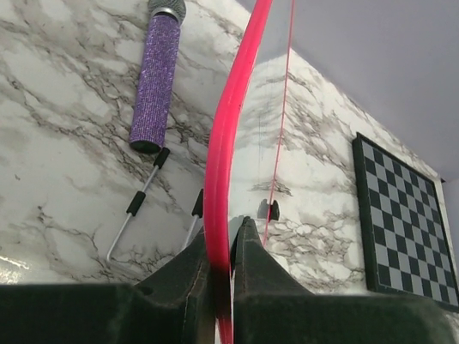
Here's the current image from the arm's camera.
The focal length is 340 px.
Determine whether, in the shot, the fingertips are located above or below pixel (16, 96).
In the shot, the fingertips are below pixel (16, 96).

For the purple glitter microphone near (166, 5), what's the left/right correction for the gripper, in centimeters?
Probably 9.1 cm left.

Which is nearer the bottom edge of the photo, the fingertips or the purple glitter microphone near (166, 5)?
The fingertips are closer to the bottom edge than the purple glitter microphone near (166, 5).

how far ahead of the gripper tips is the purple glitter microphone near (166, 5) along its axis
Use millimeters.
Around 371 mm forward.

